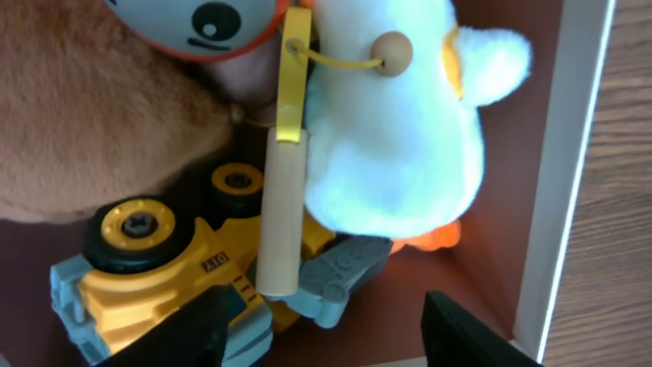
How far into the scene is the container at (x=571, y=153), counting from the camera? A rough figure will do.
9 cm
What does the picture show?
Two dark gripper tips reach toward a box of toys, including plush toys, a yellow toy vehicle and a wooden-handled toy, on a wooden surface.
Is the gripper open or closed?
It's open.
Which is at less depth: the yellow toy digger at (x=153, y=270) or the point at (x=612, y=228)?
The yellow toy digger at (x=153, y=270)
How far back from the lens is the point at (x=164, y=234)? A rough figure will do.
11 cm
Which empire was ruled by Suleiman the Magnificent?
The Ottoman Empire
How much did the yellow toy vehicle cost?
I can't tell its price from the photo.
